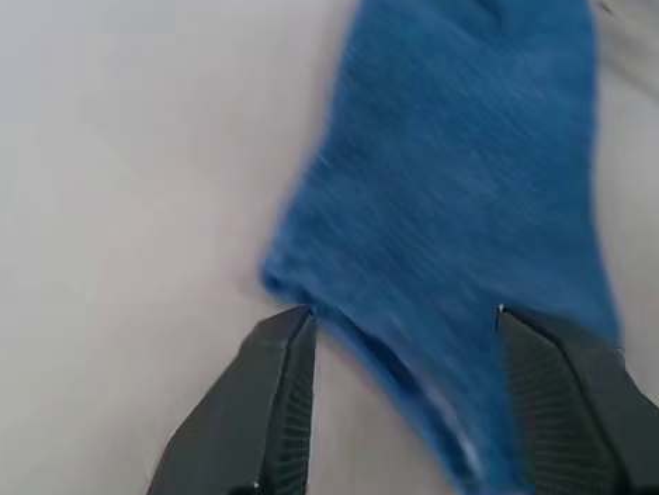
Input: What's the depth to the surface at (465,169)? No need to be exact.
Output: about 0.16 meters
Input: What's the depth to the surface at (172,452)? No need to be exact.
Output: about 0.07 meters
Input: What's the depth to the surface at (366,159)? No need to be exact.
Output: about 0.16 meters
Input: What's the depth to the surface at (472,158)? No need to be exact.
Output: about 0.16 meters
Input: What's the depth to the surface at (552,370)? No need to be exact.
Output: about 0.08 meters
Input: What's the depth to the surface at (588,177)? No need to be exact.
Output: about 0.17 meters
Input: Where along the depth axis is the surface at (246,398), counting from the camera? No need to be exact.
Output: about 0.07 meters
